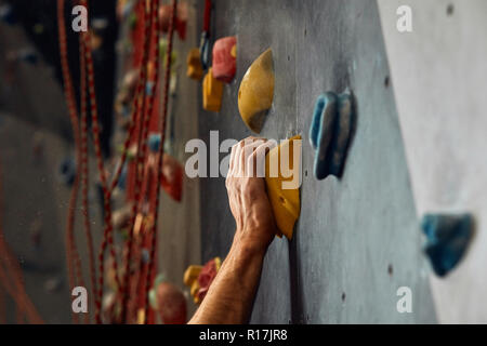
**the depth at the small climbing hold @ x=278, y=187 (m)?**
1.497 m

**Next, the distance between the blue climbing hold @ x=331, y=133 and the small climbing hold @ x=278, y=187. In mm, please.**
215 mm

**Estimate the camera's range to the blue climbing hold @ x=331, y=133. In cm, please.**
131.0 cm

